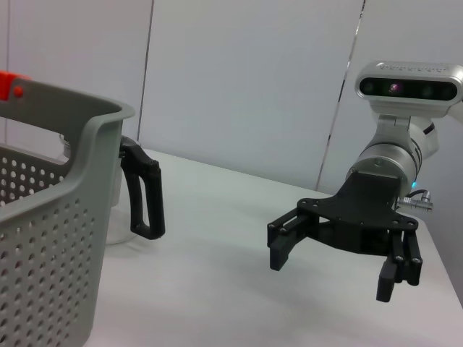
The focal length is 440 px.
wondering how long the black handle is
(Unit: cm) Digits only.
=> 11.1
